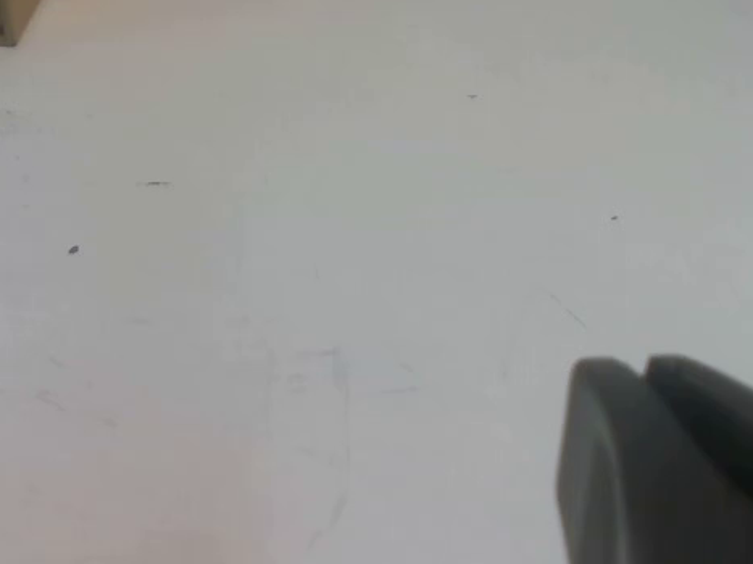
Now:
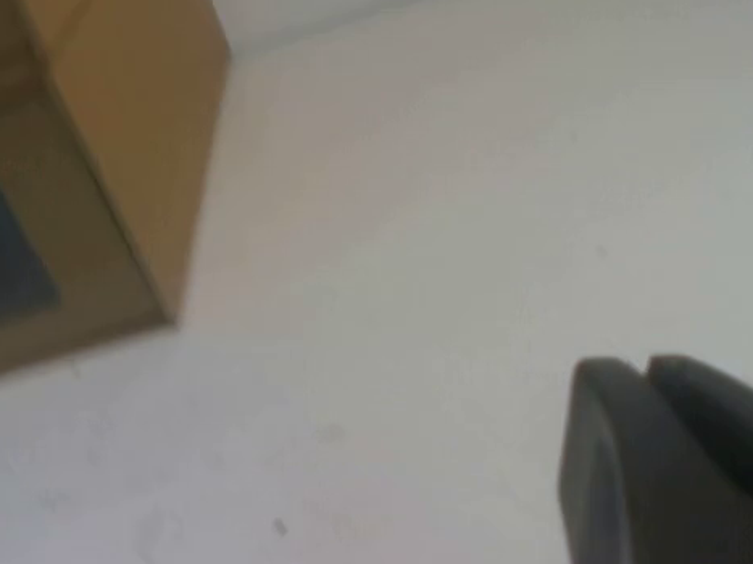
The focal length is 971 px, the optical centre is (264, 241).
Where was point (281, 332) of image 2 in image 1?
[129, 81]
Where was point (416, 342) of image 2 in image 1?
[269, 127]
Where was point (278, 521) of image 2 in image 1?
[79, 257]
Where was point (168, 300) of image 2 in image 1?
[14, 17]
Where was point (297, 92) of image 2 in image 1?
out of view
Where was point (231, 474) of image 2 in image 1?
[40, 202]
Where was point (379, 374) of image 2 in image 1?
[222, 147]
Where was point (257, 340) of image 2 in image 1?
[101, 82]
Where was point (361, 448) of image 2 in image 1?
[186, 211]
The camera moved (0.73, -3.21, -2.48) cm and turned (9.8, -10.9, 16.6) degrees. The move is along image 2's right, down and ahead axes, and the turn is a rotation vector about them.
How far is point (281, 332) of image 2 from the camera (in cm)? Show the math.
Same point in image 1: (129, 81)
Lens distortion: small
With the camera's turn undone = (129, 81) rotated by (-9.8, 10.9, -16.6) degrees = (298, 265)
Parallax in y = 265 - 332 = -67 px
Pixels from centre = 265 - 241 = 24 px
Depth = (focal length * move down - pixels from centre * move ahead) / parallax = (971 * (-3.21) - 24 * (-2.48)) / (-67) = (-3116.91 - (-59.52)) / (-67) = -3057.39 / (-67) = 45.6 cm
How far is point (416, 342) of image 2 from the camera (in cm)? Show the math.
Same point in image 1: (269, 127)
Lens distortion: small
With the camera's turn undone = (269, 127) rotated by (-9.8, 10.9, -16.6) degrees = (444, 268)
Parallax in y = 268 - 342 = -74 px
Pixels from centre = 268 - 241 = 27 px
Depth = (focal length * move down - pixels from centre * move ahead) / parallax = (971 * (-3.21) - 27 * (-2.48)) / (-74) = (-3116.91 - (-66.96)) / (-74) = -3049.95 / (-74) = 41.2 cm
